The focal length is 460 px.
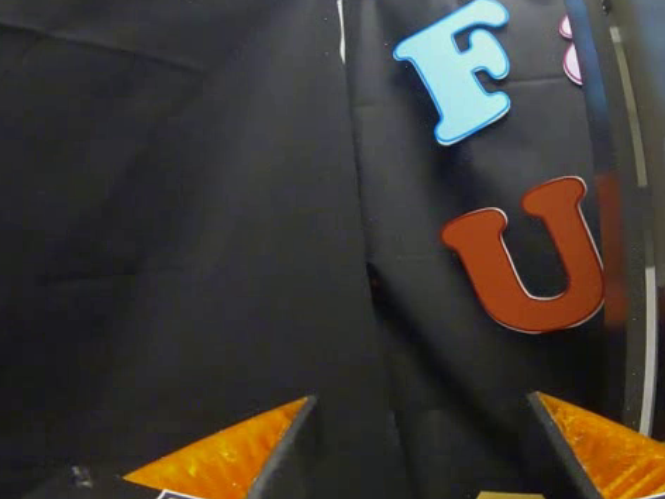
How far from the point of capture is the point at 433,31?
863 millimetres

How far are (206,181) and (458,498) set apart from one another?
41.40 inches

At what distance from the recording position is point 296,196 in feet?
2.623

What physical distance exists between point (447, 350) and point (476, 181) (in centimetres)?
42.4

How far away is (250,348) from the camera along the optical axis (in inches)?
27.77

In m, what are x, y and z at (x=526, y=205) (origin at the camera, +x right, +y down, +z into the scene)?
(0.375, -0.095, 0.829)

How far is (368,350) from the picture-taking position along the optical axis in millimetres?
951

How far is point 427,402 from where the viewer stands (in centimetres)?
100.2

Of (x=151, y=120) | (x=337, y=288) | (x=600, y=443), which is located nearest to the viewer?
(x=600, y=443)

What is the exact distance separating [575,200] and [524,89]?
0.917 feet

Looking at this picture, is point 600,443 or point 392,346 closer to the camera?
point 600,443

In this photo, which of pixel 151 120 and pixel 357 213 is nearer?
pixel 151 120

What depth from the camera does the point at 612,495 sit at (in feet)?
0.244

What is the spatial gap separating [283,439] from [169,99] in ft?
1.933

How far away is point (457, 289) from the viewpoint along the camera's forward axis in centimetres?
93.4

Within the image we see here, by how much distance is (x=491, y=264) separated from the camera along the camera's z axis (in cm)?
88.8

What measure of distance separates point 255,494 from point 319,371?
0.762 metres

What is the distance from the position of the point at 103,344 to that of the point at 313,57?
2.243ft

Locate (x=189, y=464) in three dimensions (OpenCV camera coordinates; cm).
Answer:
(-4.1, 6.4, 10.3)

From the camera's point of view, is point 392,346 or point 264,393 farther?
point 392,346

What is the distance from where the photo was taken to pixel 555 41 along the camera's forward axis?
752mm

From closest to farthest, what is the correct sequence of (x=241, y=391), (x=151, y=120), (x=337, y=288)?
1. (x=151, y=120)
2. (x=241, y=391)
3. (x=337, y=288)

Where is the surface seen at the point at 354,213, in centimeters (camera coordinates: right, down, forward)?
(4.4, -8.3, 93.9)
